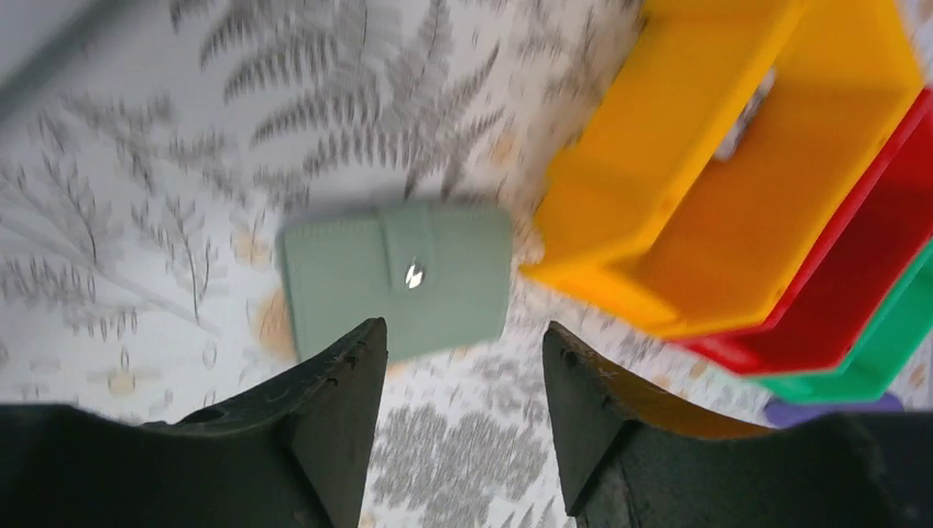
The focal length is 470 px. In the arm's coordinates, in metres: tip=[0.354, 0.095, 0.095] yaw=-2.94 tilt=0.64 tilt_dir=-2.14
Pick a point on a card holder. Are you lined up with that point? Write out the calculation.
Card holder: at (396, 281)
Going straight down, the gripper lands at: (388, 250)
Gap right in the image ≈ 0.003 m
Gap up in the image ≈ -0.016 m
Image right, in the arm's axes = (cos(yaw), sin(yaw)) = (cos(-2.94), sin(-2.94)) = (-0.980, -0.200)
Image up, in the arm's axes = (-sin(yaw), cos(yaw)) = (0.200, -0.980)
Move = gap right × image right + gap up × image up = 0.003 × (-0.980, -0.200) + (-0.016) × (0.200, -0.980) = (-0.006, 0.015) m
New position = tip + move = (0.354, 0.095) + (-0.006, 0.015) = (0.348, 0.110) m
Length of the move = √((-0.006)² + 0.015²) = 0.016 m
Lined up (within 0.02 m)? 0.016 < 0.02, so yes
